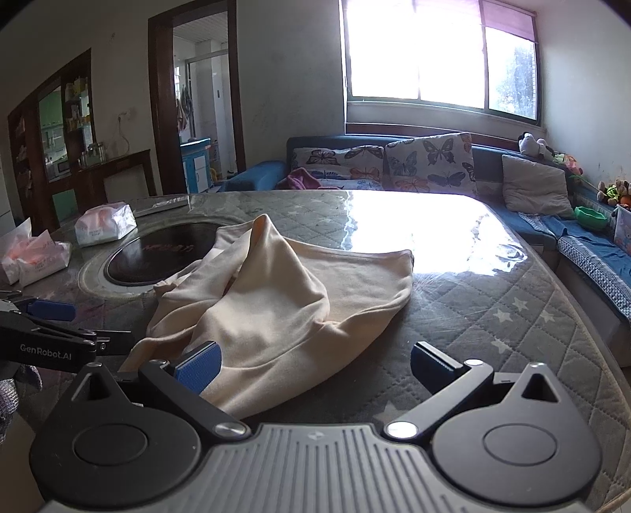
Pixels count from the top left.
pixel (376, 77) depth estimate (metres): 2.26
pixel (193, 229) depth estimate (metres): 0.52
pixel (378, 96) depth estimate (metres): 2.36
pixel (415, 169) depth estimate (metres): 1.73
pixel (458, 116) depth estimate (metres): 2.20
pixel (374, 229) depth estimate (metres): 0.47
